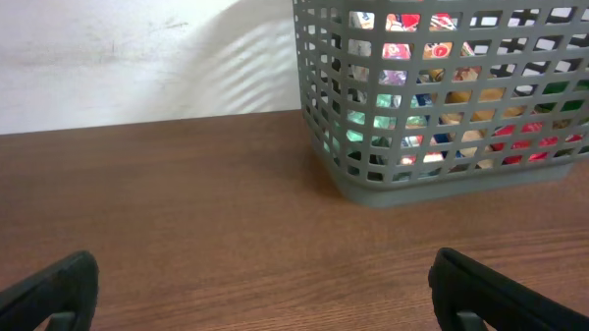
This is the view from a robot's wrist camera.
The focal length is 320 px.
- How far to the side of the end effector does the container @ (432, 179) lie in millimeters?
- 180 mm right
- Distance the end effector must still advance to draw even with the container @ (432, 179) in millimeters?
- approximately 245 mm
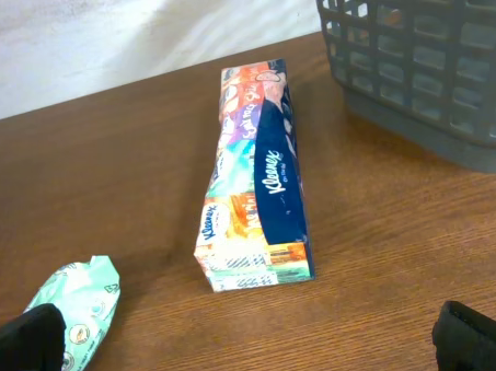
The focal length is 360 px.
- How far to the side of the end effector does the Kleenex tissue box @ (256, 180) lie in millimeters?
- 4 mm left
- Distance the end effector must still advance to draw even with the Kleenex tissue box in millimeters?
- approximately 166 mm
